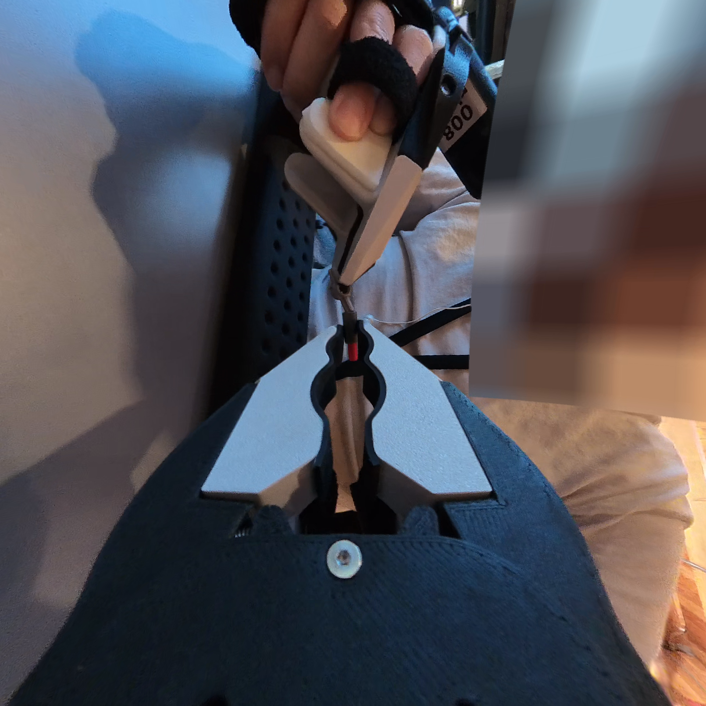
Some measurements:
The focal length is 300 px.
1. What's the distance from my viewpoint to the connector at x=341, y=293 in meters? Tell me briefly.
Looking through the camera, the connector at x=341, y=293 is about 0.144 m away.
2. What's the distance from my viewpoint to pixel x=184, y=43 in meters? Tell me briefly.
Looking through the camera, pixel x=184, y=43 is about 0.193 m away.
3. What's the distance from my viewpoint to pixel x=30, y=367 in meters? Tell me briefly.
Looking through the camera, pixel x=30, y=367 is about 0.111 m away.
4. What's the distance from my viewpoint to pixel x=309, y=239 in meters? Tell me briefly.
Looking through the camera, pixel x=309, y=239 is about 0.304 m away.
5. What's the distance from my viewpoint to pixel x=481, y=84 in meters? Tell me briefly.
Looking through the camera, pixel x=481, y=84 is about 0.184 m away.
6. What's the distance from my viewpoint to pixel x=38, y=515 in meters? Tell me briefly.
Looking through the camera, pixel x=38, y=515 is about 0.109 m away.
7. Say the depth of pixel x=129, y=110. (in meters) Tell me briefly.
In camera coordinates, pixel x=129, y=110 has a depth of 0.154 m.
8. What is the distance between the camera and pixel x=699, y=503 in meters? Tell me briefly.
Along the camera's viewing axis, pixel x=699, y=503 is 2.880 m out.
